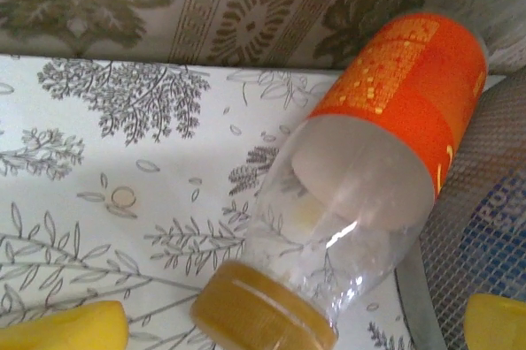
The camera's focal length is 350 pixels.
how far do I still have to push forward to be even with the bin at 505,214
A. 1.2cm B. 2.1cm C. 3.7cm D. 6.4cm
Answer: C.
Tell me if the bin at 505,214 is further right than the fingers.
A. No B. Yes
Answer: B.
